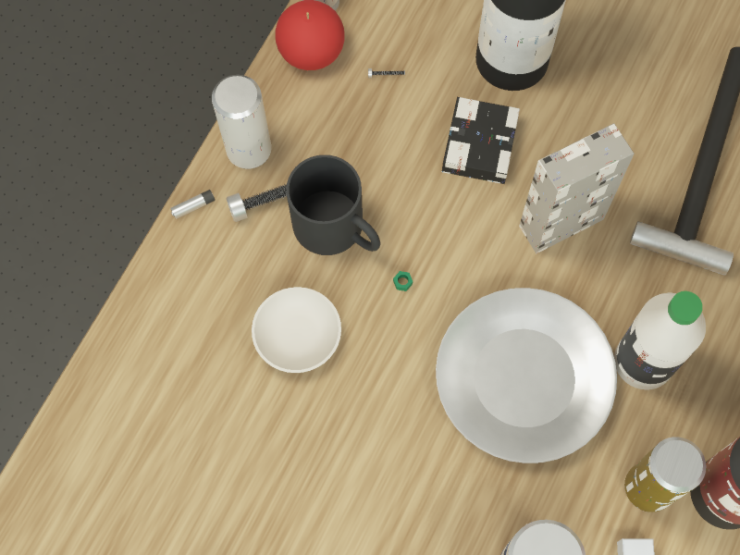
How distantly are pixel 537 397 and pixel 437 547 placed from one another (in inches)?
7.61

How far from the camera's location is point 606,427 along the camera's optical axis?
1.274 meters

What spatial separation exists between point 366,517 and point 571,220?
0.387 m

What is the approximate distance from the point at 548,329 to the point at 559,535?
25.8 centimetres

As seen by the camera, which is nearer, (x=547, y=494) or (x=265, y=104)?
(x=547, y=494)

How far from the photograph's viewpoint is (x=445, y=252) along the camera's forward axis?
4.408 ft

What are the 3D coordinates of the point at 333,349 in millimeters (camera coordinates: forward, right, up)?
(1284, -40, -78)

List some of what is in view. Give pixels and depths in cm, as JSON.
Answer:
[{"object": "nut", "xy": [400, 276], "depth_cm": 132.7}, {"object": "plate", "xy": [526, 375], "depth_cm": 129.0}]

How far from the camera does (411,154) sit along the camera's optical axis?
1.385 m

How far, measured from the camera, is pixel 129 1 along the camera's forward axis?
2.230 metres

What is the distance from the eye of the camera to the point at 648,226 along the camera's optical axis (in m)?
1.327

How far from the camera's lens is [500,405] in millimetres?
1279

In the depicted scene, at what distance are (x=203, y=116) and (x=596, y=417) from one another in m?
1.129

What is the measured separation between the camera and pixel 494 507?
1247 millimetres

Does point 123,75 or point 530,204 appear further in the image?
point 123,75

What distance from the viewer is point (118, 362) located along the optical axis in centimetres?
130.3

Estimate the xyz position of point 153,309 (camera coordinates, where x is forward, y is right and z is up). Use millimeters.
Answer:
(1323, -242, -36)
